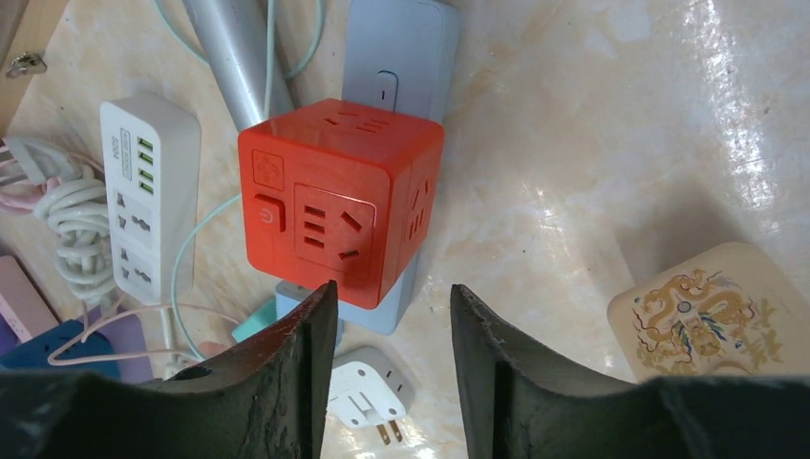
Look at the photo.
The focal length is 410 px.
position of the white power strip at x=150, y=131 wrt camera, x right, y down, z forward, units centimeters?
-14.9, -5.9, 23.9
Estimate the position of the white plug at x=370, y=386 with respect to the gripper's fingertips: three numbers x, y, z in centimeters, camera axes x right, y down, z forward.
-2.0, 8.6, 13.5
